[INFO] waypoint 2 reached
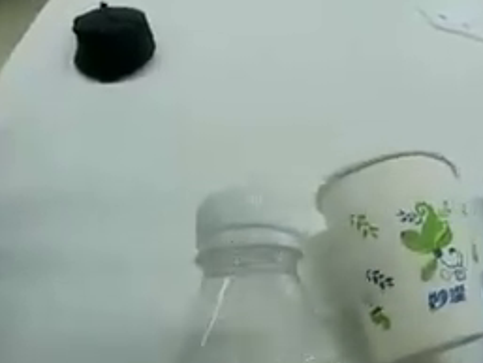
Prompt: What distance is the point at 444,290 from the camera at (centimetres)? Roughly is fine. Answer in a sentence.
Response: The camera sees the point at 444,290 at a depth of 13 centimetres.

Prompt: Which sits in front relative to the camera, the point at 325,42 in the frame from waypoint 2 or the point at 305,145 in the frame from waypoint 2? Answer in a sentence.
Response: Looking at the point at 325,42 in the frame from waypoint 2 and the point at 305,145 in the frame from waypoint 2, what sits nearer the lens is the point at 305,145 in the frame from waypoint 2.

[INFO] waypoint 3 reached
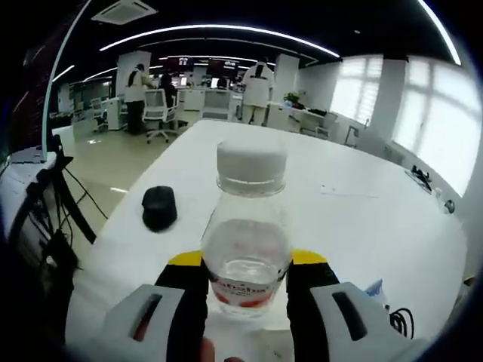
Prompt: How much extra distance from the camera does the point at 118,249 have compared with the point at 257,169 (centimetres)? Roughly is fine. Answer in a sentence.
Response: Along the optical axis, the point at 118,249 is offset behind the point at 257,169 by 10 centimetres.

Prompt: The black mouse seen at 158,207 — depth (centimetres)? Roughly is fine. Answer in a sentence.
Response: Relative to the camera, the black mouse seen at 158,207 sits at a depth of 22 centimetres.

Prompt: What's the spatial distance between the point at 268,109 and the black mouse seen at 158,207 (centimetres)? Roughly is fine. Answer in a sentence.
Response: The segment joining the point at 268,109 and the black mouse seen at 158,207 has a length of 306 centimetres.

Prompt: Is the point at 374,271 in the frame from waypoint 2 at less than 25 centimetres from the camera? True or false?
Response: True.

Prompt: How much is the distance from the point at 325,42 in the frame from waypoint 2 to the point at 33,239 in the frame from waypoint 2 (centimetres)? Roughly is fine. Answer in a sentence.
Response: The segment joining the point at 325,42 in the frame from waypoint 2 and the point at 33,239 in the frame from waypoint 2 has a length of 29 centimetres.

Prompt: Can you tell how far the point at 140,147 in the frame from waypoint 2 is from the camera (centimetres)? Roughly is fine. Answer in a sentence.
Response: The depth of the point at 140,147 in the frame from waypoint 2 is 24 centimetres.

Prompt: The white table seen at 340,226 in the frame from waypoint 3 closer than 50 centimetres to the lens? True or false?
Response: True.

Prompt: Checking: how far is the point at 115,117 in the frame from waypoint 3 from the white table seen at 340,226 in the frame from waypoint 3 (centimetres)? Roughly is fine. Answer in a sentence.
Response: A straight line from the point at 115,117 in the frame from waypoint 3 to the white table seen at 340,226 in the frame from waypoint 3 would be 388 centimetres long.

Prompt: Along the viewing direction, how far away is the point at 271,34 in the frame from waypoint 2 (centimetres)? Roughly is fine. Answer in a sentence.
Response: Looking through the camera, the point at 271,34 in the frame from waypoint 2 is about 35 centimetres away.

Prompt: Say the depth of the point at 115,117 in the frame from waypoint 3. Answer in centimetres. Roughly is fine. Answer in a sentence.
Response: The estimated depth of the point at 115,117 in the frame from waypoint 3 from the camera is 235 centimetres.

